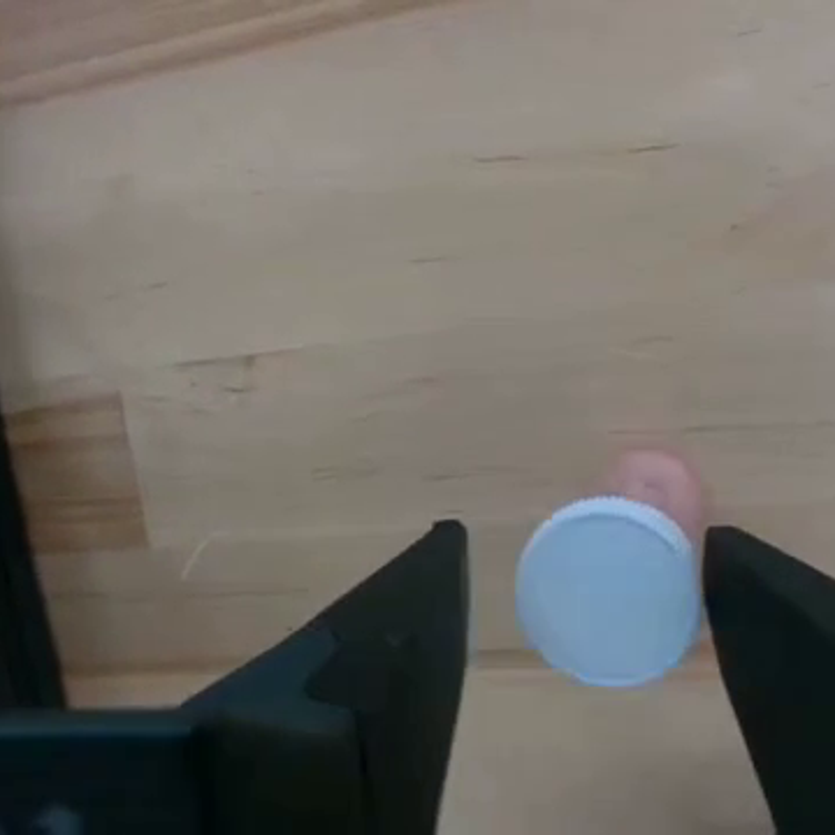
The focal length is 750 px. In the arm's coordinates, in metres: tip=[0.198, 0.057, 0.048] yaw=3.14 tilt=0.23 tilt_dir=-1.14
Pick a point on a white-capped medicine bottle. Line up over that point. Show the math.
White-capped medicine bottle: at (611, 590)
Where the gripper would land: (590, 555)
Error right in the picture ≈ 0.003 m
Error up in the picture ≈ -0.005 m
Picture right, in the arm's axes = (cos(yaw), sin(yaw)) = (cos(3.14), sin(3.14)) = (-1.000, 0.002)
Picture up, in the arm's axes = (-sin(yaw), cos(yaw)) = (-0.002, -1.000)
Move = error right × picture right + error up × picture up = 0.003 × (-1.000, 0.002) + (-0.005) × (-0.002, -1.000) = (-0.003, 0.005) m
Goal = tip + move = (0.198, 0.057) + (-0.003, 0.005) = (0.195, 0.062) m
Length of the move = √((-0.003)² + 0.005²) = 0.006 m
Already lined up (within 0.02 m)? 0.006 < 0.02, so yes
